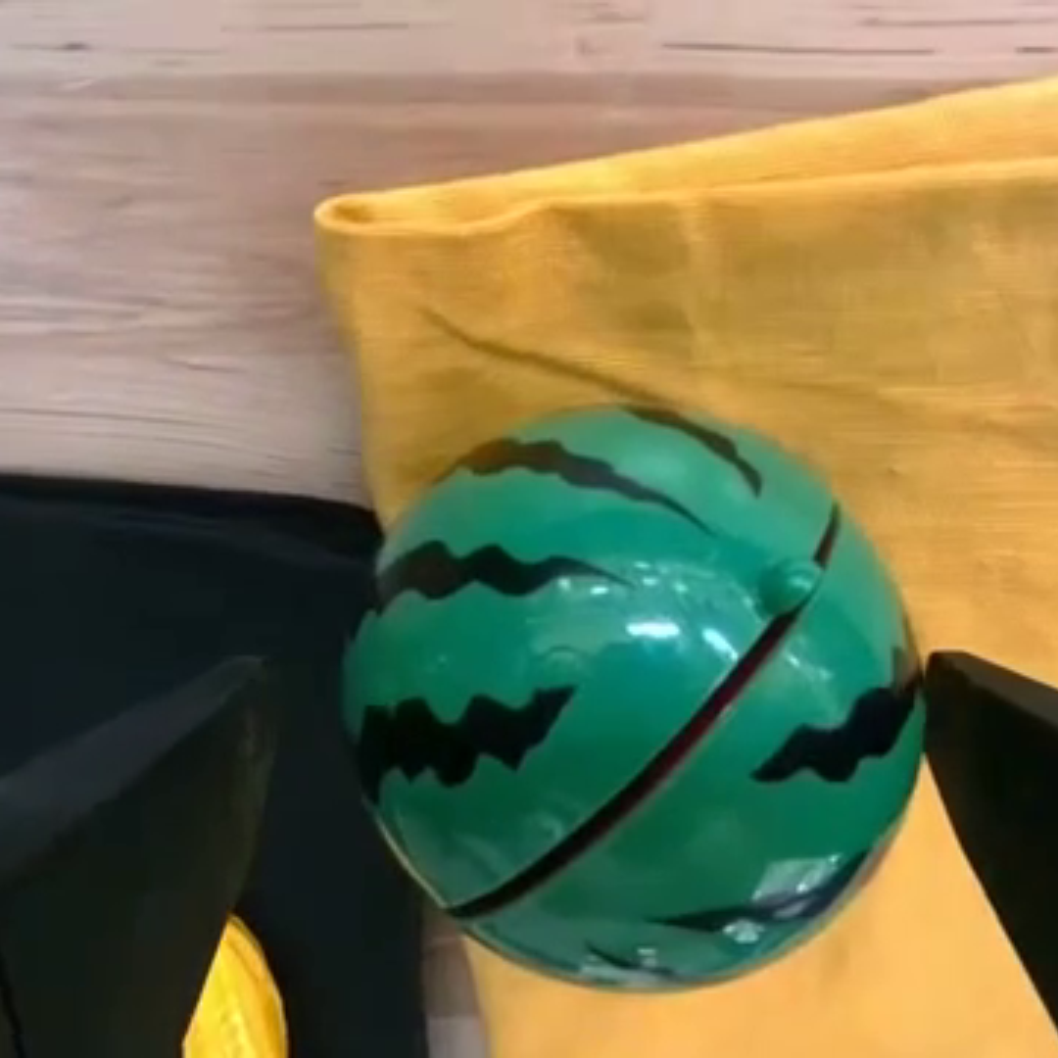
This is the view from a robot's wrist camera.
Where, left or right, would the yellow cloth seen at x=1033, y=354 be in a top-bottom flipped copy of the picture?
right
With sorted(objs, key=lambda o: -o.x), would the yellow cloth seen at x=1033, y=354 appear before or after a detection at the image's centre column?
before
